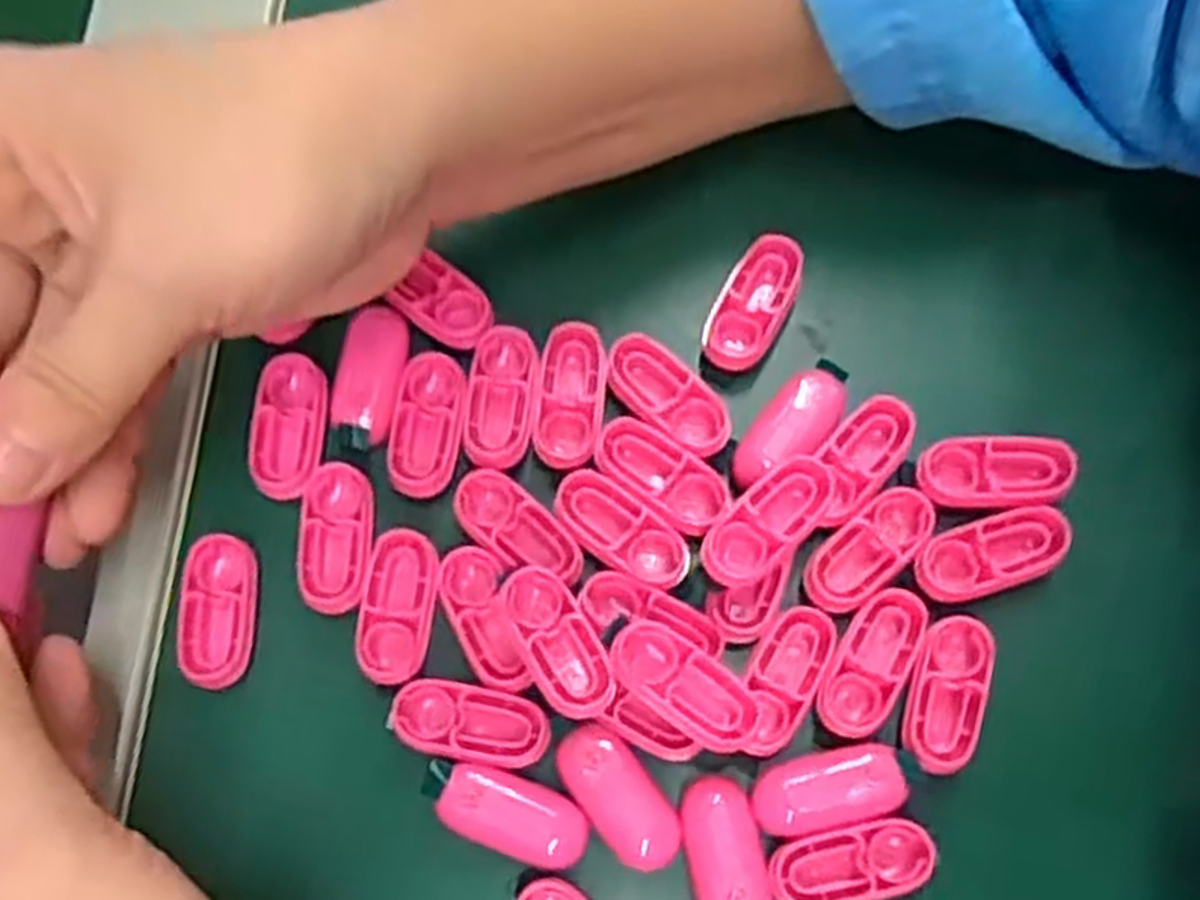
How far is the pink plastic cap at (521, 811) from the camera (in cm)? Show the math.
Edges: (439, 789), (586, 848)
Real span: about 3.4 cm
Apparent span = sqrt((586 - 439)^2 + (848 - 789)^2) = 158 px
Focal length: about 1070 px
Depth = focal length * real span / apparent span = 1070 * 3.4 / 158 = 23.0 cm
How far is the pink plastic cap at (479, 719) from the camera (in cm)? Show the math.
Edges: (389, 711), (551, 741)
Real span: about 3.6 cm
Apparent span = sqrt((551 - 389)^2 + (741 - 711)^2) = 165 px
Depth = focal length * real span / apparent span = 1070 * 3.6 / 165 = 23.3 cm
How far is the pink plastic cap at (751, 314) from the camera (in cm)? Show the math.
Edges: (788, 236), (719, 375)
Real span: about 3.7 cm
Apparent span = sqrt((788 - 719)^2 + (375 - 236)^2) = 155 px
Depth = focal length * real span / apparent span = 1070 * 3.7 / 155 = 25.5 cm
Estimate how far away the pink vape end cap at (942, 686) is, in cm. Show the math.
Edges: (966, 615), (929, 776)
Real span: about 3.6 cm
Apparent span = sqrt((966 - 929)^2 + (776 - 615)^2) = 165 px
Depth = focal length * real span / apparent span = 1070 * 3.6 / 165 = 23.3 cm
